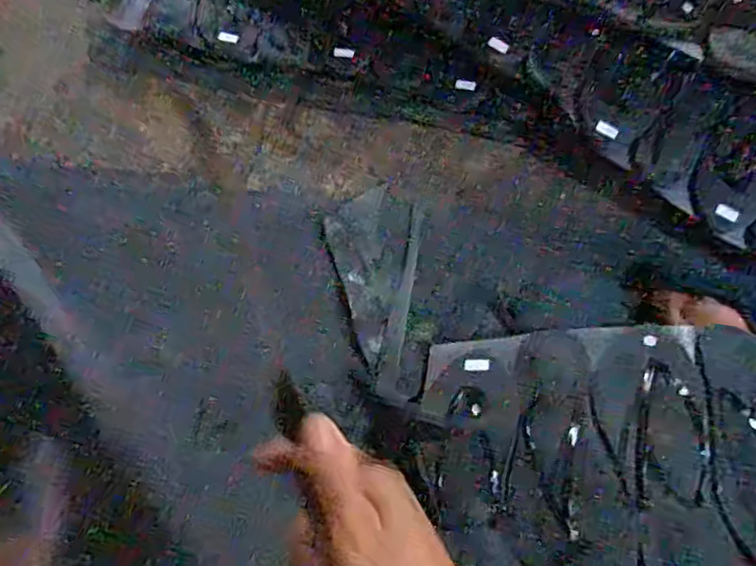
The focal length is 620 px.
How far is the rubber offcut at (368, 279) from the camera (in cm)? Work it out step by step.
Edge pixels: (394, 195), (381, 394)
Actual size ~ 22.9 cm
Size in pixels = sqrt((394 - 381)**2 + (394 - 195)**2) = 199 px
Depth = focal length * actual size / size in pixels = 620 * 22.9 / 199 = 71.3 cm
